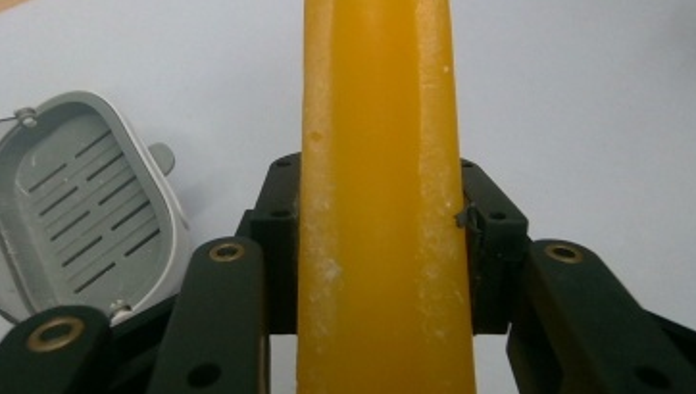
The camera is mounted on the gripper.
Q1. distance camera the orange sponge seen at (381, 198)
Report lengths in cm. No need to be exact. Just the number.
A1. 8

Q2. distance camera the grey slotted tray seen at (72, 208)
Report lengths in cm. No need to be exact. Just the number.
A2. 22

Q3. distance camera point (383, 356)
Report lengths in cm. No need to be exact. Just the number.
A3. 7

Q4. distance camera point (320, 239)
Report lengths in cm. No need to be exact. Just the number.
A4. 8

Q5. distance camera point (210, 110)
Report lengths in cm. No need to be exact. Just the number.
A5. 28

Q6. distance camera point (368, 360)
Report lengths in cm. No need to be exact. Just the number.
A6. 7

